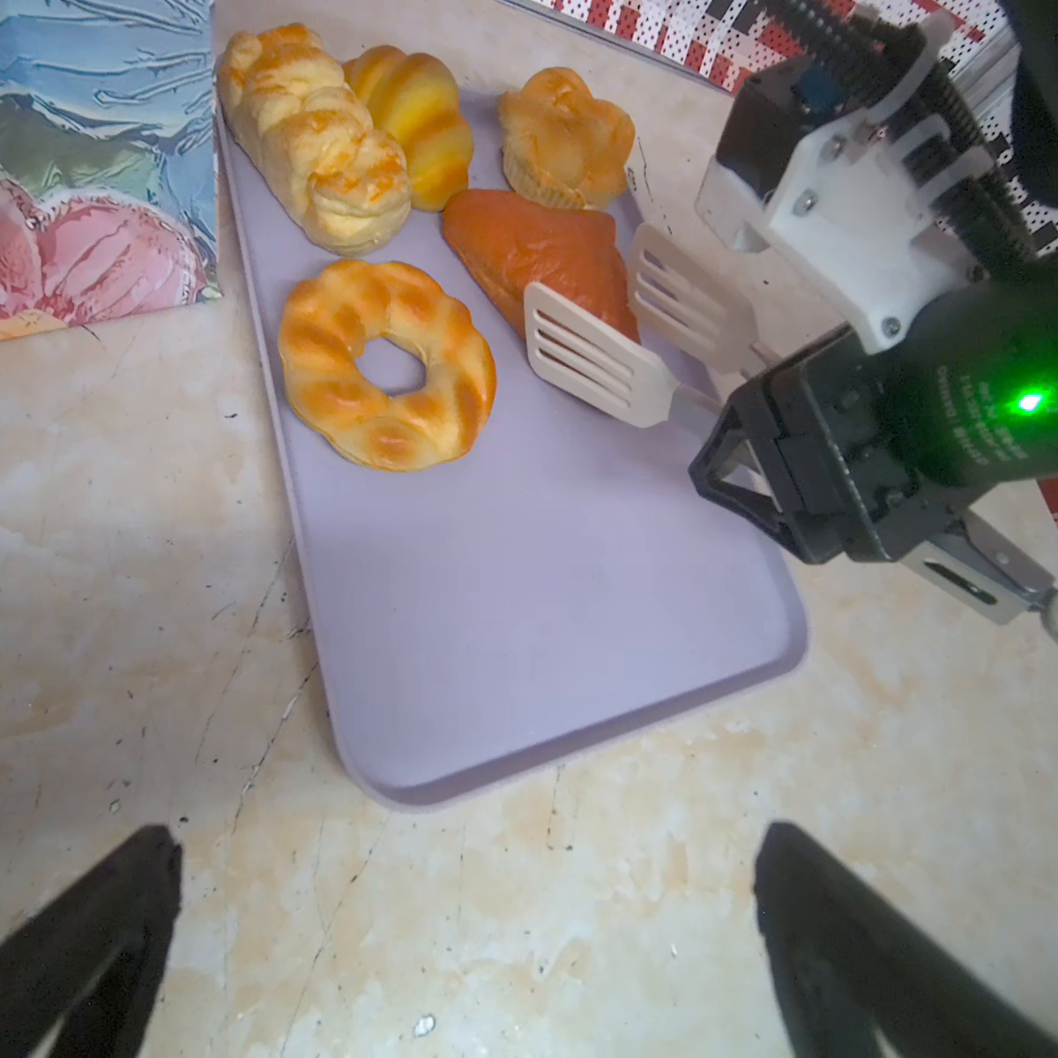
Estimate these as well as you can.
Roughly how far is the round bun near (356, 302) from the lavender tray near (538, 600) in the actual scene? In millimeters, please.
157mm

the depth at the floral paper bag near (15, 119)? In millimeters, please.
177mm

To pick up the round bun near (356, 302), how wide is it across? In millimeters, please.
103mm

